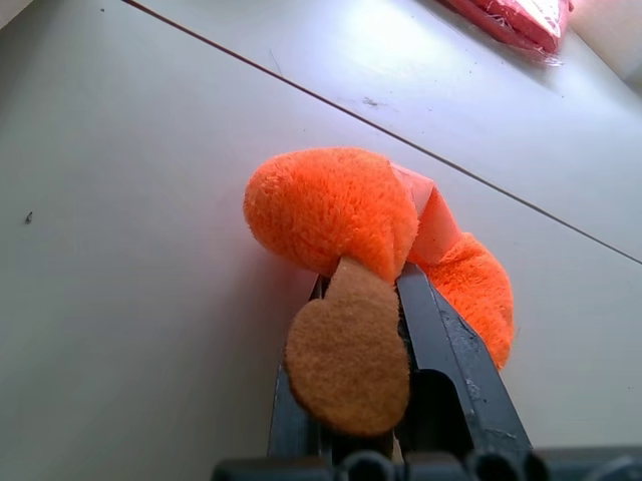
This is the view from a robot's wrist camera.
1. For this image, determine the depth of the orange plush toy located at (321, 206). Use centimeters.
8.2 centimeters
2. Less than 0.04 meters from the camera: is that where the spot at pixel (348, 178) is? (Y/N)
N
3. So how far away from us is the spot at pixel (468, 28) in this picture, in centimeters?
29.6 centimeters
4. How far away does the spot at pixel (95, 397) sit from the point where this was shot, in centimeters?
8.5 centimeters
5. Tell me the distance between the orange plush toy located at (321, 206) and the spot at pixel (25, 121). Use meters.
0.091 meters
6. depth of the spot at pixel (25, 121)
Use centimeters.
11.0 centimeters
